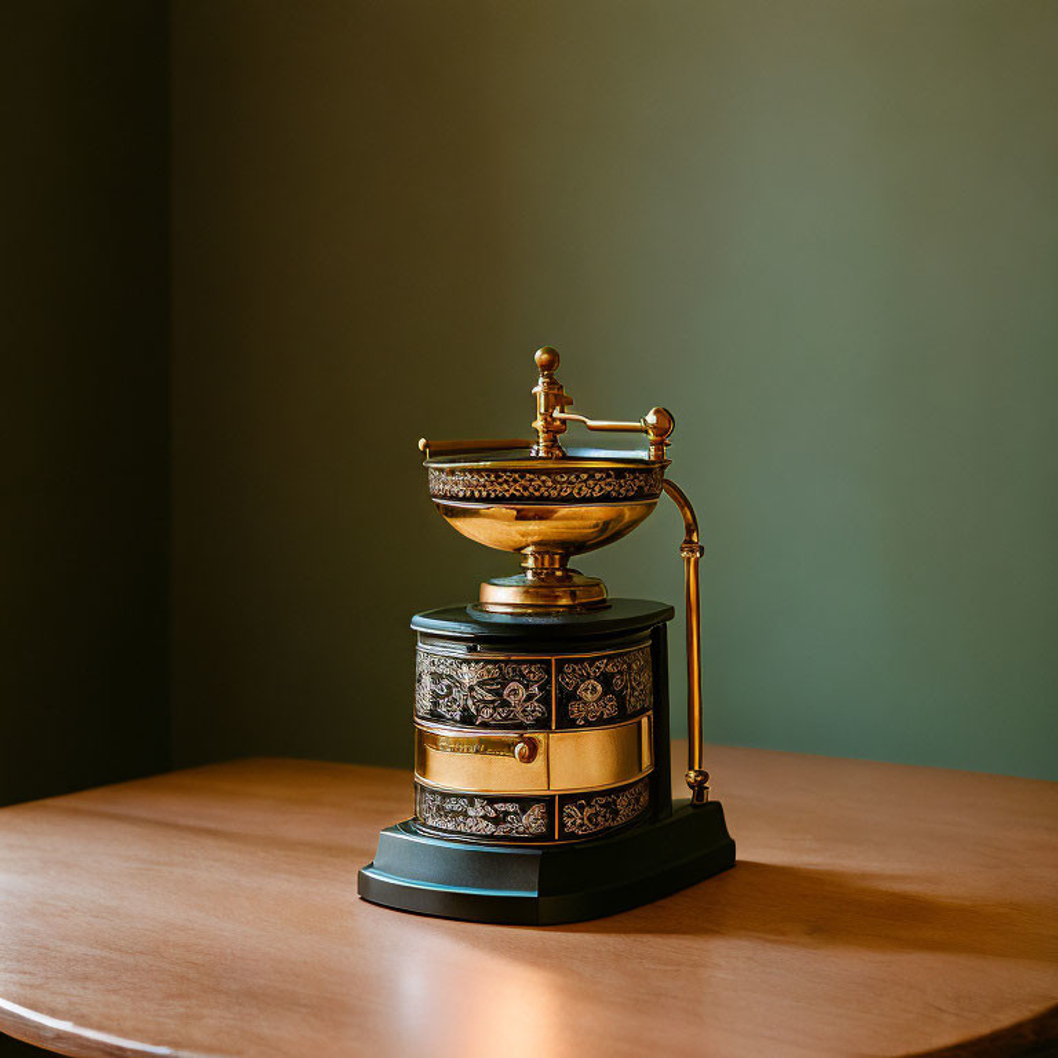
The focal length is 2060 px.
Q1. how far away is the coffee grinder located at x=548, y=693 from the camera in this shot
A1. 91.8 centimeters

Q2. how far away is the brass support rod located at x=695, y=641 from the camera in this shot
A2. 101.6 centimeters

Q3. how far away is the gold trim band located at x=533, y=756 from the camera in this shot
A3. 91.5 centimeters

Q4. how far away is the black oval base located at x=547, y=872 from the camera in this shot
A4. 90.6 centimeters

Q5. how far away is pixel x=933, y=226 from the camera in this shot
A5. 123.6 centimeters

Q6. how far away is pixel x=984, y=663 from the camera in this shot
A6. 124.5 centimeters

